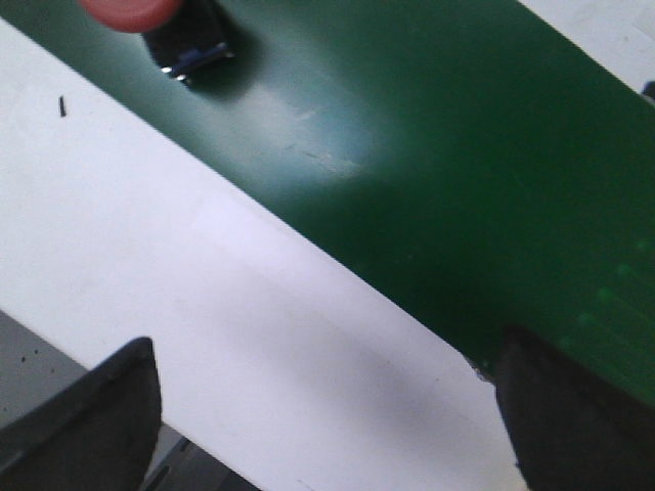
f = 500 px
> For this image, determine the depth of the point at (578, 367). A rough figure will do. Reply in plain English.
It's 91 mm away.
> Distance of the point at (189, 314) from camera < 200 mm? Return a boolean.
false
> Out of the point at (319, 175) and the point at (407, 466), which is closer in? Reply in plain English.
The point at (319, 175), by the look of it.
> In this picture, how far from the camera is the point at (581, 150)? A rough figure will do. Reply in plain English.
Maybe 240 mm.
